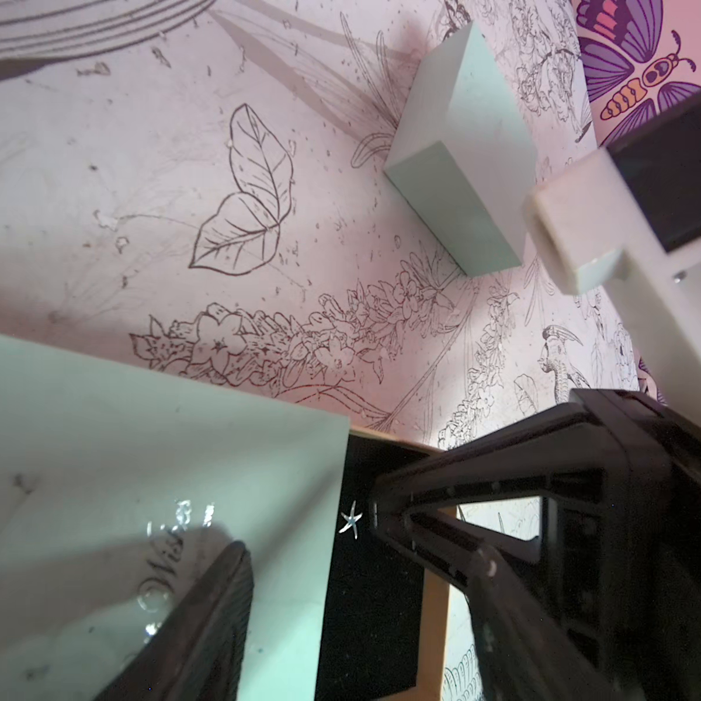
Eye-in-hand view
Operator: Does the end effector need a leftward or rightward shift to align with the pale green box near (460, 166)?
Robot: right
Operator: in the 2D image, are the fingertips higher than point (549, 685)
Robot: yes
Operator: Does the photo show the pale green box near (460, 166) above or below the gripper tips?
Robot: above
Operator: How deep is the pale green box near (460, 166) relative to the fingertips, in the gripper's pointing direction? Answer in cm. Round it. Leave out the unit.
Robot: 14
